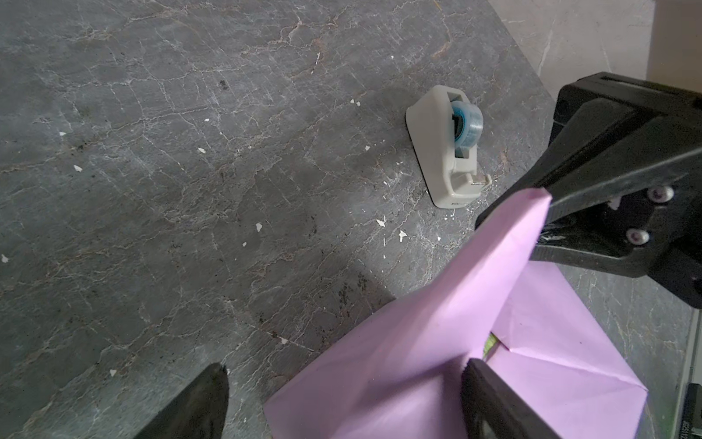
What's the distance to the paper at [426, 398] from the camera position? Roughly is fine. The camera is 9 cm from the paper at [426, 398].
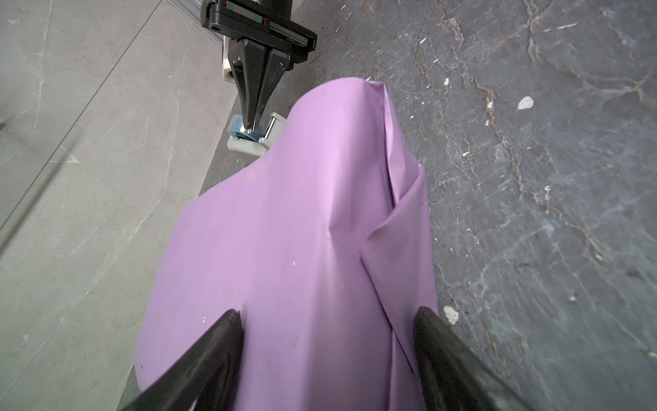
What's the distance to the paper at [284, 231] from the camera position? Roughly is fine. The camera is 9 cm from the paper at [284, 231].
